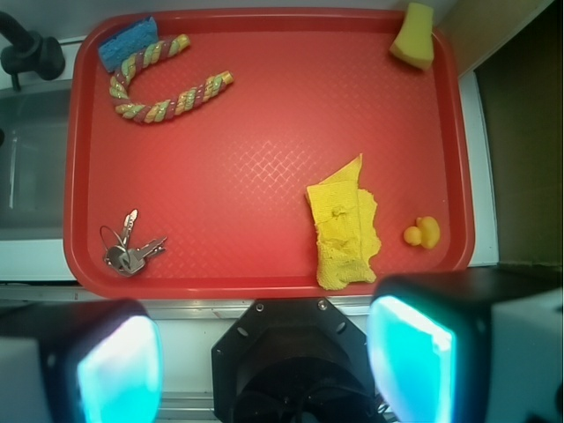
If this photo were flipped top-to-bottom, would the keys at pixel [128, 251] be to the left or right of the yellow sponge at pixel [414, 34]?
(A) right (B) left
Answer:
(B)
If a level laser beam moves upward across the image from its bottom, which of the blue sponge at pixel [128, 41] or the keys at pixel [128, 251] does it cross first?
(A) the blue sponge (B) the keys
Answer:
(B)
